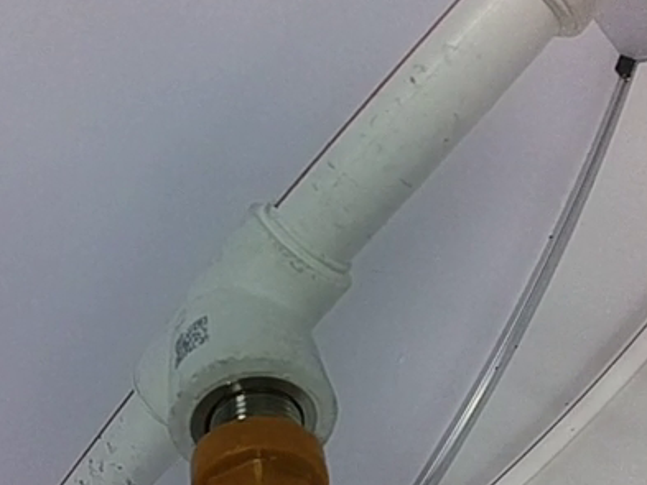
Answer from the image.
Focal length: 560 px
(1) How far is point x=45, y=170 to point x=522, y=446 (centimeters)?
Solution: About 50.1 centimeters.
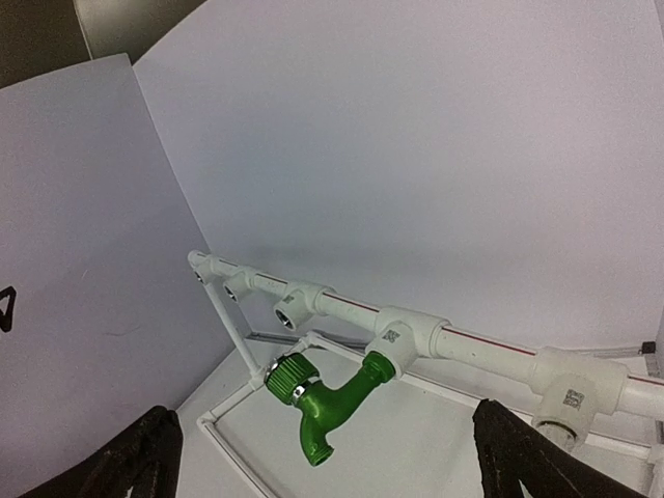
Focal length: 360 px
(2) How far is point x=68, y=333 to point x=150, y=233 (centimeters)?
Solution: About 35.5 centimeters.
